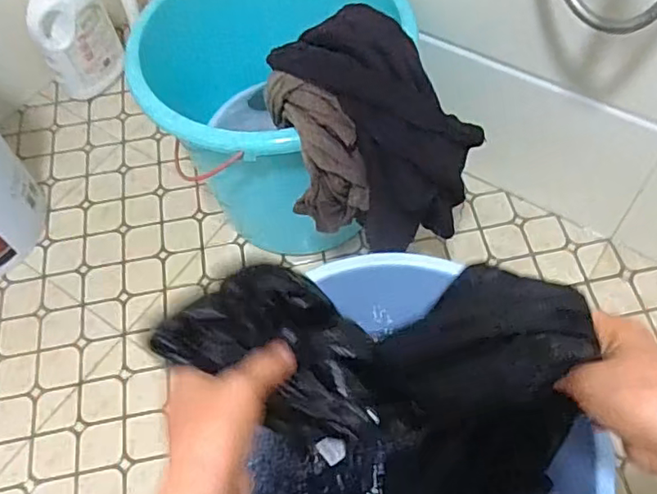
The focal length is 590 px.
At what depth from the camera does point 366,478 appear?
2.095ft

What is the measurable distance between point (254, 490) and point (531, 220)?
0.68 meters

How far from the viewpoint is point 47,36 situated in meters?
1.13

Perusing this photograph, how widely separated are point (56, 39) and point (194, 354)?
3.174ft

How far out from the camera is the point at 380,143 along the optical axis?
66.0 cm

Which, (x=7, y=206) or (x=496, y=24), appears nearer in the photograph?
(x=496, y=24)

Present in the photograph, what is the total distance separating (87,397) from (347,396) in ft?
2.24

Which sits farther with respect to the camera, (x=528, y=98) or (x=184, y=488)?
(x=528, y=98)

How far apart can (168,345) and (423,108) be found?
0.39 metres

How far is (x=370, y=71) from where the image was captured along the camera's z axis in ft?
2.05

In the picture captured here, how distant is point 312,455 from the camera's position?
653 millimetres

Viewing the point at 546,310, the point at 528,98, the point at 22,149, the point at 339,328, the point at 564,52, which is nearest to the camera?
the point at 546,310

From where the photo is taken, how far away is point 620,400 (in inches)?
13.02

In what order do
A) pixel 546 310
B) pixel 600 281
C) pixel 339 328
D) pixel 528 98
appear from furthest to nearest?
1. pixel 600 281
2. pixel 528 98
3. pixel 339 328
4. pixel 546 310

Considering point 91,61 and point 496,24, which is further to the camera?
point 91,61

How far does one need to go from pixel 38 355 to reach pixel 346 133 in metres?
0.67

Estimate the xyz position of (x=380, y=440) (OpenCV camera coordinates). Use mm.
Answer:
(59, 216, 648)

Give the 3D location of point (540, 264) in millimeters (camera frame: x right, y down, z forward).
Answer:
(367, 30, 1003)

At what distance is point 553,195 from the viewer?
1014mm

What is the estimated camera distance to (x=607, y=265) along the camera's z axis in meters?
0.99

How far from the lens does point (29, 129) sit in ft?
3.99

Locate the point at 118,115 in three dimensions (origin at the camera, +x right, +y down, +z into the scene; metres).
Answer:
(-0.431, -0.270, 1.227)

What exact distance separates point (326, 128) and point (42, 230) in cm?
69.5
